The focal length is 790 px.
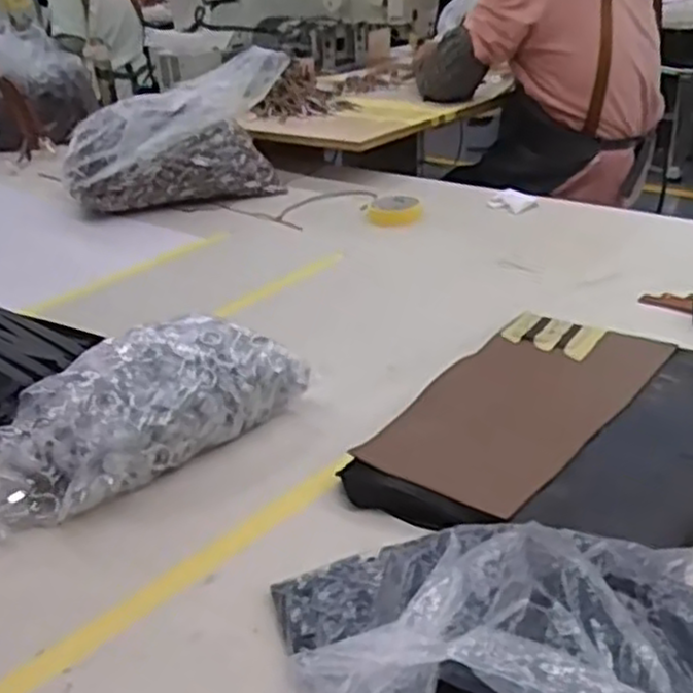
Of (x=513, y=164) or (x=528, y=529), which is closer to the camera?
(x=528, y=529)

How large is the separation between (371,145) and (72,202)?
1.758 ft

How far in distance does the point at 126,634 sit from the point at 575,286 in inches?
28.47

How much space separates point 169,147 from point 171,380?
762mm

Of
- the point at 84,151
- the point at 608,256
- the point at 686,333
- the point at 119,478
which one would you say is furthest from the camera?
the point at 84,151

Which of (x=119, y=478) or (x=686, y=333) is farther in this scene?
(x=686, y=333)

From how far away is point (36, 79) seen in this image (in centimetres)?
176.5

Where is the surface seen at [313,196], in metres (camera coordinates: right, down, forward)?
(-0.057, -0.262, 1.377)

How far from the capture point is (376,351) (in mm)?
882

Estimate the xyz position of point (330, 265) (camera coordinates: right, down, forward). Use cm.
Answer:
(-2.3, -11.5, 112.1)

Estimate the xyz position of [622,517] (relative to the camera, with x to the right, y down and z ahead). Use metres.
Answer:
(0.199, 0.123, 0.579)

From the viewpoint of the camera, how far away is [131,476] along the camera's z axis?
657mm

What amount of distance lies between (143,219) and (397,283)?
1.769ft

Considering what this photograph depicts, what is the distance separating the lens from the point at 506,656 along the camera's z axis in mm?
354

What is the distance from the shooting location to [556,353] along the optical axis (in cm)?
82.6

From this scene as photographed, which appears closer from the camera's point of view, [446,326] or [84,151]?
[446,326]

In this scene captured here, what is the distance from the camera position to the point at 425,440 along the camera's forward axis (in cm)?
70.1

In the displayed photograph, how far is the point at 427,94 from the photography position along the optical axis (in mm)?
1737

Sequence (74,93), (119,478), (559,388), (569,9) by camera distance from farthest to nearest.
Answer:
(74,93) > (569,9) > (559,388) > (119,478)

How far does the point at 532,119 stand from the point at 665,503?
134.1 centimetres

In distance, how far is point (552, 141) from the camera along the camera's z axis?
1.74m

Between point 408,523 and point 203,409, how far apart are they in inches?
7.90

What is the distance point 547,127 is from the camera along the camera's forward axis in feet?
5.70
